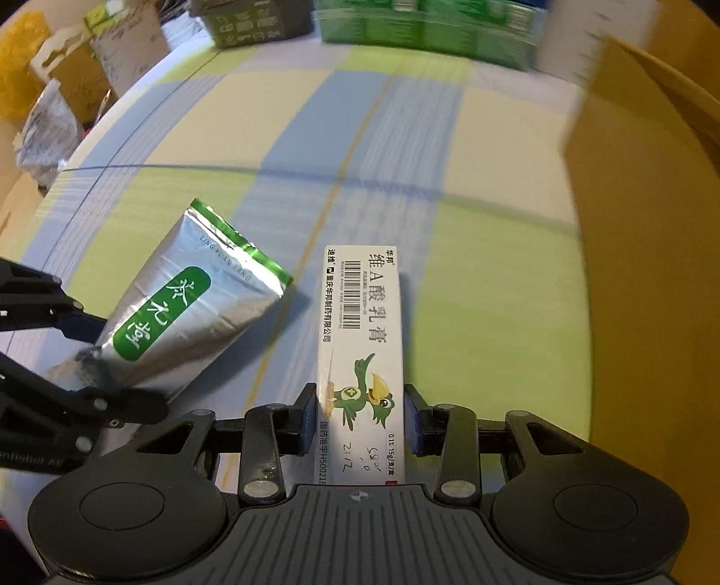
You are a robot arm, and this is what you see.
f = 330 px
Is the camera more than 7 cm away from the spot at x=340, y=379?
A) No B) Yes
B
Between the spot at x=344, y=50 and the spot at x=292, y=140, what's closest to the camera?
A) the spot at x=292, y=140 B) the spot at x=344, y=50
A
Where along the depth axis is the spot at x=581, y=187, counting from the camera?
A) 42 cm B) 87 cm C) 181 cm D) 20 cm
D
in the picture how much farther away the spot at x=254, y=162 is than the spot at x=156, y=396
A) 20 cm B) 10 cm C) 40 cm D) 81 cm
B
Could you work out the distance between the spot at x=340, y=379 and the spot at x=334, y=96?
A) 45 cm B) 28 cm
B
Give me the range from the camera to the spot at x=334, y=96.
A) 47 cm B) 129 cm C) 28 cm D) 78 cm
C
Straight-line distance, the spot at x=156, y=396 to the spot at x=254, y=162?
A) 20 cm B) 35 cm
A
